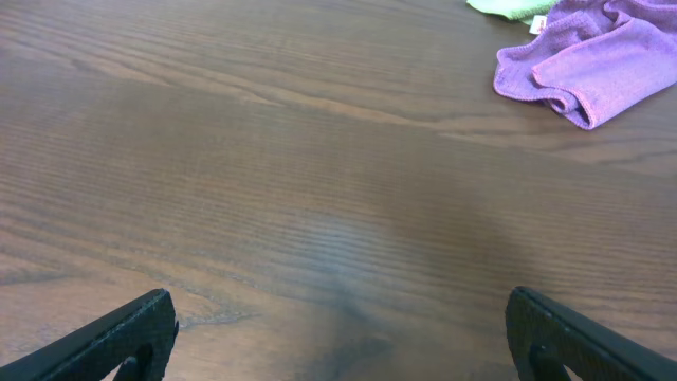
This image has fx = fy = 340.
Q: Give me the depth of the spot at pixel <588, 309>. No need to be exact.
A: Estimated at 218 millimetres.
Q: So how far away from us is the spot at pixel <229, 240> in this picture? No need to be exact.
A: I'd say 226 millimetres.
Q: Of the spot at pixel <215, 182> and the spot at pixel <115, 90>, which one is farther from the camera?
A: The spot at pixel <115, 90> is more distant.
